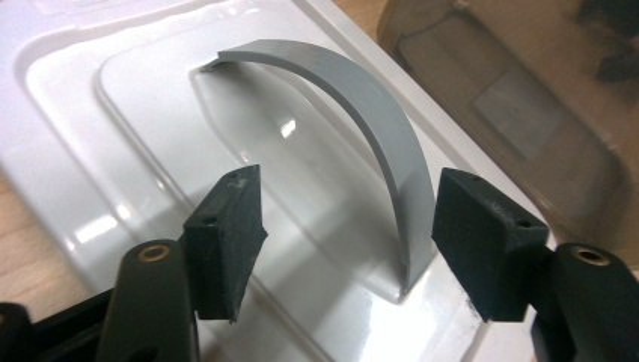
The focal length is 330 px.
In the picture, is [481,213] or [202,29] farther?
[202,29]

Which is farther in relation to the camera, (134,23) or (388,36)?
(388,36)

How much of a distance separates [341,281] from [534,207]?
13.3 cm

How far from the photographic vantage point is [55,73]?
0.424 feet

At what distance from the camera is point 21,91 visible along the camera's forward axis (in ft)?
0.400

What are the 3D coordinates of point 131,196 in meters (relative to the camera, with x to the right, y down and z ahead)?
(-0.068, 0.006, 0.119)

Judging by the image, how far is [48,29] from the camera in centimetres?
13.6

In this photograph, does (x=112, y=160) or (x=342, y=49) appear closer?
(x=112, y=160)

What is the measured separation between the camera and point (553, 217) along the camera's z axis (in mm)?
197

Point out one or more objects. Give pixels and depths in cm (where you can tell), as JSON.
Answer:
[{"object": "arched grey handle", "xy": [354, 97], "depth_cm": 9.7}, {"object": "bin", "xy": [511, 97]}, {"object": "lid", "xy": [113, 97], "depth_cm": 13.3}]

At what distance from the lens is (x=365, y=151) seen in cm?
16.4

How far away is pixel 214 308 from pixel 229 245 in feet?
0.047

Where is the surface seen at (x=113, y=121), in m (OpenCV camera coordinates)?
(-0.081, -0.024, 0.128)

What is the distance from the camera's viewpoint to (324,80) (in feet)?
0.315

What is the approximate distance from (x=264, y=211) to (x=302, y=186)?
0.021 m

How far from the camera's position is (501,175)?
0.187 metres

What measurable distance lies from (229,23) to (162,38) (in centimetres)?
3.6

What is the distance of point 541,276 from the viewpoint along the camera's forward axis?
68mm
